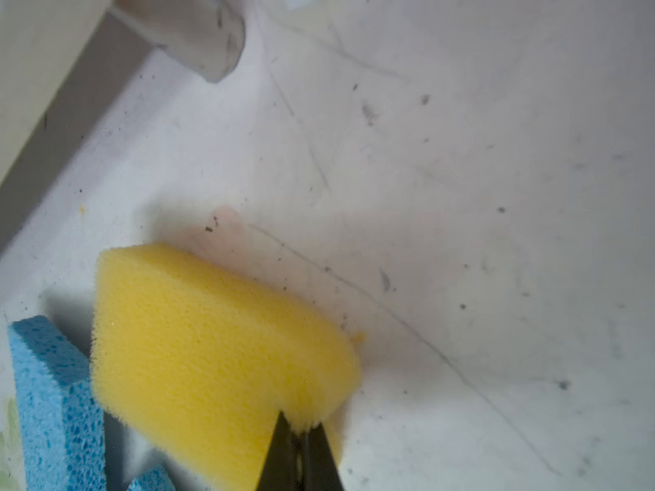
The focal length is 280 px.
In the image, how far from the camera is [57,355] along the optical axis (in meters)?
0.124

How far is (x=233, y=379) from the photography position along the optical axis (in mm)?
87

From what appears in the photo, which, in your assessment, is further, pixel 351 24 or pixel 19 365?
pixel 19 365

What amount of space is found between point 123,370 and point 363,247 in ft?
0.360

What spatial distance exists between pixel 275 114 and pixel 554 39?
86 mm

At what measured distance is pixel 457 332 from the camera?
0.327ft

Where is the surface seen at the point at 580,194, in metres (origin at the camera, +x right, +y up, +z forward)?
(0.072, 0.013, 0.088)

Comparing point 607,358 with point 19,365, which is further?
point 19,365

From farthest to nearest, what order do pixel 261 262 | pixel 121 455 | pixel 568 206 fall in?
1. pixel 121 455
2. pixel 261 262
3. pixel 568 206

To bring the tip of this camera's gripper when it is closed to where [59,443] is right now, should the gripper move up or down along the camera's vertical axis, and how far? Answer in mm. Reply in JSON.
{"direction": "down", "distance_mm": 36}

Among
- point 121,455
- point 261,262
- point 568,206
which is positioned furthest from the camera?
point 121,455

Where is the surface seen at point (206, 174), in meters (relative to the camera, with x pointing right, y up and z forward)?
(-0.054, 0.029, 0.116)

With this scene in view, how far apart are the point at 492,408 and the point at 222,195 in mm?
127

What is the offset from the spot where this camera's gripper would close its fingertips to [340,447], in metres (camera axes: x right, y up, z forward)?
(0.015, -0.026, 0.022)

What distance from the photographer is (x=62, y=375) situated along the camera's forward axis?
11.6 centimetres

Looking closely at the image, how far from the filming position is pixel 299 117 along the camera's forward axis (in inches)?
4.11

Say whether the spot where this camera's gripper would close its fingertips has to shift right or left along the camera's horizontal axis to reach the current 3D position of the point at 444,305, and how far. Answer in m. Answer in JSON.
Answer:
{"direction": "right", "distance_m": 0.050}

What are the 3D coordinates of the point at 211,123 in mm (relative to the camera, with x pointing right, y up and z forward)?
(-49, 48, 113)

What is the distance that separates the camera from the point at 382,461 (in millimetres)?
111

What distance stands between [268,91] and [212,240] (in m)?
0.062

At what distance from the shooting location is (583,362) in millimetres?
92

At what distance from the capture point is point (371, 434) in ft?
0.365

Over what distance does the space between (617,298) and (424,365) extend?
0.057 m

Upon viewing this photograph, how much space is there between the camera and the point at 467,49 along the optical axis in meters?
0.091

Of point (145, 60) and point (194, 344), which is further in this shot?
point (145, 60)

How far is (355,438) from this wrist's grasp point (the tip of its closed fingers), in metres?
0.036

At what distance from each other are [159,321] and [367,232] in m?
0.084
